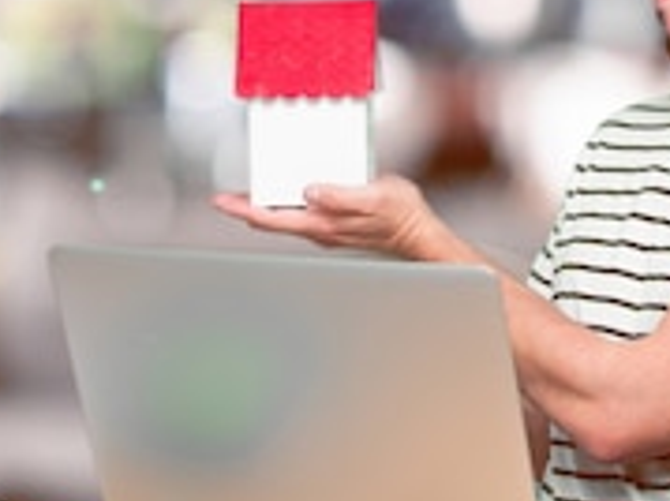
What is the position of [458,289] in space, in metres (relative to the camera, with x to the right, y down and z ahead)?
(0.07, 0.02, 1.51)

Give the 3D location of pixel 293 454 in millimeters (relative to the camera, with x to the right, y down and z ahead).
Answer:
(-26, 126, 1634)

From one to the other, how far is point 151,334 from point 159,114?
3.56 meters

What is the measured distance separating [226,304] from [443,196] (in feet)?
11.9

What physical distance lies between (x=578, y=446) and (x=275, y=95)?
663 millimetres

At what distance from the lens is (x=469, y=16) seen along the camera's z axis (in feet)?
17.5

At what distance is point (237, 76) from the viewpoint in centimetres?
176

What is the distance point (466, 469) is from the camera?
1568 mm

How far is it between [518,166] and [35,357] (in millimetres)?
1034

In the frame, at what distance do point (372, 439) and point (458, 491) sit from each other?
6cm

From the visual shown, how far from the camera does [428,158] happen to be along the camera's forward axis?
5.26m

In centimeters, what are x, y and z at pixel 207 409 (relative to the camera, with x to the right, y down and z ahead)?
(-8, 10, 165)

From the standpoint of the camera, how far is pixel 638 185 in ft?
8.01

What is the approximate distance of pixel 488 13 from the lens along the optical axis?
535 cm

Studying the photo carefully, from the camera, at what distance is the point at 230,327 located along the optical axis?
1.61 metres

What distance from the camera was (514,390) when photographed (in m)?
1.53

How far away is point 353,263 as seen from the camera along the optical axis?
154 cm
